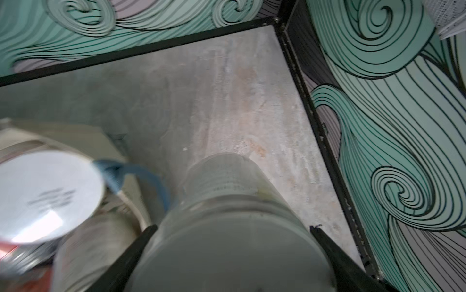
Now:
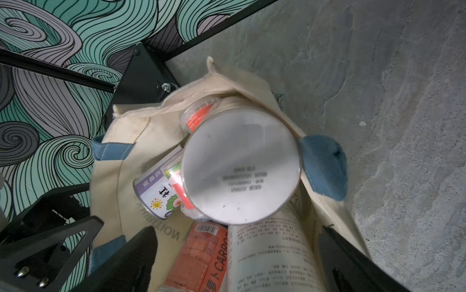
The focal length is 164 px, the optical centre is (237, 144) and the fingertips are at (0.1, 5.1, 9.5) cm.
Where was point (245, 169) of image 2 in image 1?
[52, 191]
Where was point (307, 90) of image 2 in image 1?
[146, 130]
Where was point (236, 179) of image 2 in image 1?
[43, 201]
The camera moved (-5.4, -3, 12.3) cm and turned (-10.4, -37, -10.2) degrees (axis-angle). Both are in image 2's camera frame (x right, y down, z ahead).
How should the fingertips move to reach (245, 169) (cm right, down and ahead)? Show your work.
Match in image 1: (52, 191)
Lens distortion: small
Without the rotation = (52, 191) rotated by (10.4, 37, 10.2) degrees = (204, 135)
Disparity in x = 204 - 245 = -41 px
Pixels from centre = 204 - 237 = -33 px
Depth = (focal length · move right - pixels from centre · move ahead) / disparity = (164 · (-5.4) - (-33) · 12.3) / (-41) = (-885.6 - (-405.9)) / (-41) = -479.7 / (-41) = 11.7 cm
Right of the camera = (x - centre x) · depth / focal length = (245 - 237) · 11.7 / 164 = 0.6 cm
Down from the camera = (y - centre y) · depth / focal length = (169 - 144) · 11.7 / 164 = 1.8 cm
Offset = (right, down, depth) - fingertips = (0.6, 1.8, 11.7) - (0.1, 5.1, 9.5) = (0.5, -3.3, 2.2) cm
Is that point where the fingertips would close? no
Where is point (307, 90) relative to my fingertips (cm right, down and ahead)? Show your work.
Match in image 1: (146, 130)
Lens distortion: small
Without the rotation = (146, 130) rotated by (10.4, 37, 10.2) degrees = (265, 96)
Disparity in x = 265 - 307 = -42 px
Pixels from centre = 265 - 237 = 28 px
Depth = (focal length · move right - pixels from centre · move ahead) / disparity = (164 · (-5.4) - 28 · 12.3) / (-42) = (-885.6 - 344.4) / (-42) = -1230 / (-42) = 29.3 cm
Right of the camera ≈ 12.6 cm
Down from the camera ≈ -8.9 cm
Offset = (right, down, depth) - fingertips = (12.6, -8.9, 29.3) - (0.1, 5.1, 9.5) = (12.5, -14.0, 19.8) cm
Is that point where the fingertips would close? no
